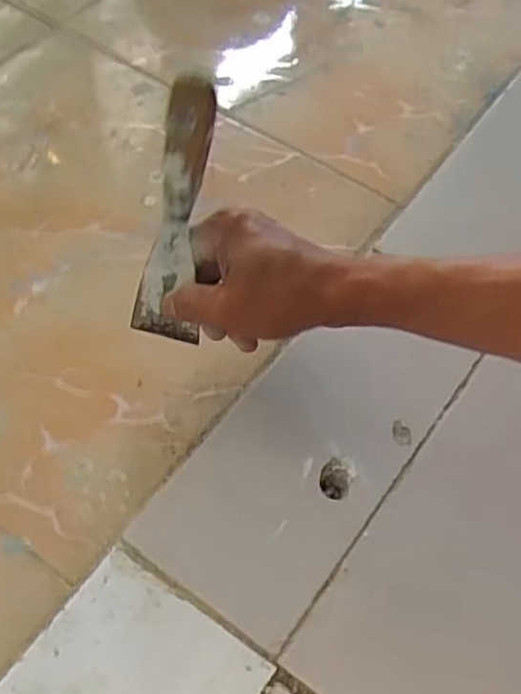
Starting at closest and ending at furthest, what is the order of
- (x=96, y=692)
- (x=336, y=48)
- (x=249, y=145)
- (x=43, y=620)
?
(x=96, y=692), (x=43, y=620), (x=249, y=145), (x=336, y=48)

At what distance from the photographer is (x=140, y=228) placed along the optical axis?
561 millimetres

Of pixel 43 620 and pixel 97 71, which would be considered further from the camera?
pixel 97 71

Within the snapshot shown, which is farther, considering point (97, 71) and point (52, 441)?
point (97, 71)

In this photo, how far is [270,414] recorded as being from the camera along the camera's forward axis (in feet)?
1.476

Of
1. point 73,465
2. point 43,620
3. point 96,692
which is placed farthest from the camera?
point 73,465

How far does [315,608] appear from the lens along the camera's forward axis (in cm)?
38.3

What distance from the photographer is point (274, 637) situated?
0.373 m

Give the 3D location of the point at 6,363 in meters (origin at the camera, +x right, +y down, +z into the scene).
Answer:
(-0.183, 0.013, 0.481)

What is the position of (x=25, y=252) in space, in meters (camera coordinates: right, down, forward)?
(-0.188, -0.075, 0.544)

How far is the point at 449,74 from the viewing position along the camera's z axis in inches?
26.55

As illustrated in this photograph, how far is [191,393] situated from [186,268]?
0.096 metres

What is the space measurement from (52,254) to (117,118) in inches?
6.79

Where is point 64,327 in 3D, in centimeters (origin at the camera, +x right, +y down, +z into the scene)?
(-14.6, -1.4, 50.1)

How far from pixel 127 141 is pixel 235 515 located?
14.89 inches

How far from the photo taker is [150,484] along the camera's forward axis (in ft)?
1.433

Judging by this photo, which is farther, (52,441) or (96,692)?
(52,441)

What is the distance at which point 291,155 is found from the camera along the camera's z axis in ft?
1.997

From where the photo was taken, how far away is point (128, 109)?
65.1 centimetres

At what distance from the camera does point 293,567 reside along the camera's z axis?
39.6cm

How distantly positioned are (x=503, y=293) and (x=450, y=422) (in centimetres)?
13.2

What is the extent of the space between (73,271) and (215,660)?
12.31 inches

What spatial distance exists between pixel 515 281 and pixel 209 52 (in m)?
0.506
